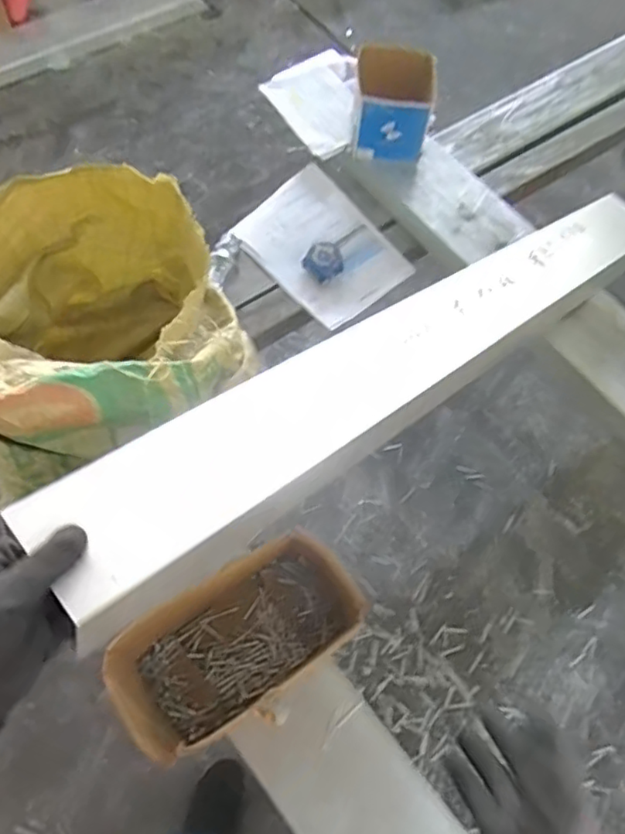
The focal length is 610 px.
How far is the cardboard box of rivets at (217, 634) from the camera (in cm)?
68.9
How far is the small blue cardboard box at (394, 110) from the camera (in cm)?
107.3
